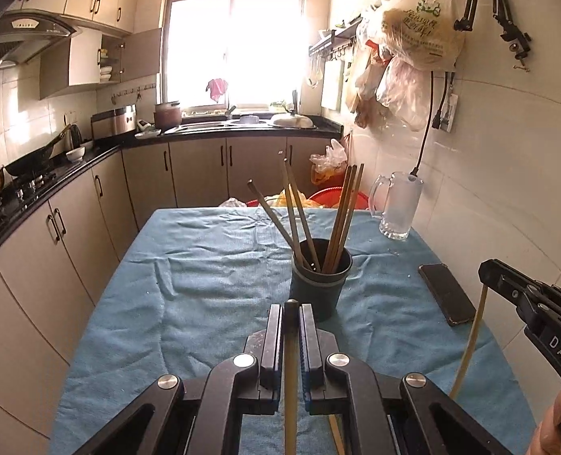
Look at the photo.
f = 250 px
Tell me the distance from the viewpoint to the spot at pixel <498, 313>. Measure in m. Answer in a sentence.
=> I'd estimate 0.39 m.
what's the real distance the spot at pixel <379, 388> to the spot at pixel <469, 82>
Measure in m. Tell me briefly.
=> 0.75 m
Estimate the distance that separates the spot at pixel <135, 153> and the spot at pixel <498, 313>. Measure in m. Tell me briefly.
=> About 1.91 m, straight-line.
The spot at pixel <135, 153> is how far from the camera? Measure in m. Tell me briefly.
=> Depth: 1.38 m.
Along the viewing direction, how far away is the spot at pixel <469, 82>? Measure in m. Answer in a sentence.
=> The spot at pixel <469, 82> sits about 0.43 m away.
Camera distance of the spot at pixel <169, 52>? Measure in m. Tell me briefly.
=> About 1.57 m from the camera.
